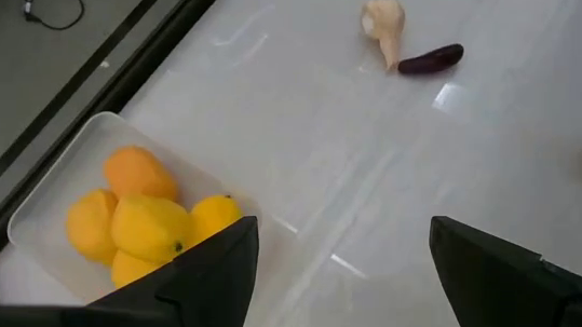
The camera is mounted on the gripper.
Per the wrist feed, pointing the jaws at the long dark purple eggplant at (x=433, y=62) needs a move up.
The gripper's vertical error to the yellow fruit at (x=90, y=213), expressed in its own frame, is 72 millimetres down.
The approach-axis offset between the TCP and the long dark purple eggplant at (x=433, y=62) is 246 millimetres.
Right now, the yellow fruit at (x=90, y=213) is 267 millimetres from the gripper tips.
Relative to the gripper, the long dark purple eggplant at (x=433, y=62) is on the right.
